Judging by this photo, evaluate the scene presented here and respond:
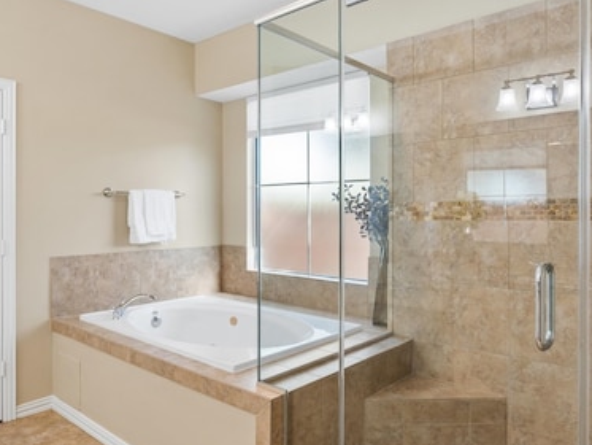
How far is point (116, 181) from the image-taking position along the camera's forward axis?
333 centimetres

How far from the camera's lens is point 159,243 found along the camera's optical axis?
11.8 feet

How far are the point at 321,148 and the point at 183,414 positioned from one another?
1.37 metres

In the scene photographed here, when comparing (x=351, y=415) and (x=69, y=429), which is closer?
(x=351, y=415)

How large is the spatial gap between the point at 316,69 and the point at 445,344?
1438 mm

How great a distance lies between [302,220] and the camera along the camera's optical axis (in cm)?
230

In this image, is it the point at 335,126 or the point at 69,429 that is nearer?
the point at 335,126

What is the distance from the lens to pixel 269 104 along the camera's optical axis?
2357 millimetres

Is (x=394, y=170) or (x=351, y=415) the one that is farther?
(x=394, y=170)

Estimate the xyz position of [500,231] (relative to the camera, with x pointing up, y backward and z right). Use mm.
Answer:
(-37, -2182, 933)

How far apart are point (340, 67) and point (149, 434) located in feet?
6.47

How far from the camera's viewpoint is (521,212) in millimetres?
2086

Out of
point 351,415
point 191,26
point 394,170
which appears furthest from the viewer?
point 191,26

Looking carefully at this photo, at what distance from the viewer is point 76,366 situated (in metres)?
2.79

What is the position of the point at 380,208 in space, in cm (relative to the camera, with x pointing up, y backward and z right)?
(7, -225, 40)

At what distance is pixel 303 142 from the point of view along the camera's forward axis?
229 cm

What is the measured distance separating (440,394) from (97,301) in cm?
232

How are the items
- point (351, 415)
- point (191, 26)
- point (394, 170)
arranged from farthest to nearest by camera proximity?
point (191, 26)
point (394, 170)
point (351, 415)

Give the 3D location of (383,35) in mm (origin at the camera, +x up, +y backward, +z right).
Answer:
(882, -2199, 408)

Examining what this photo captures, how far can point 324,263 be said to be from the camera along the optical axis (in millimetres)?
2126

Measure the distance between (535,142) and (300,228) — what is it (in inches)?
43.3

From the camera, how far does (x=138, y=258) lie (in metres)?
3.46

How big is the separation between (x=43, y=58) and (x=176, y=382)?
2.22 meters
